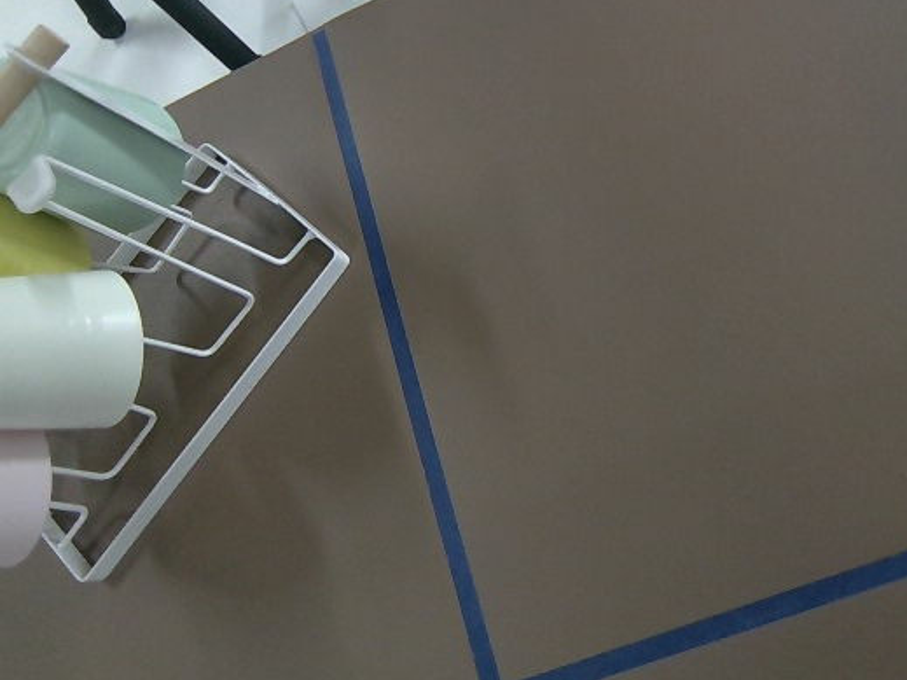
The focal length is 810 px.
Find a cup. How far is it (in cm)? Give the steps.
Pixel: (72, 331)
Endpoints: (71, 273), (71, 427)
Apparent size = 427 - 273 = 154 px
Real size ~ 6.9 cm
Depth = focal length * real size / apparent size = 810 * 6.9 / 154 = 36.3 cm
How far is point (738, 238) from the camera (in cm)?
39.7
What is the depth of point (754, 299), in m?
0.39
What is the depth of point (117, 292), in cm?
36.8
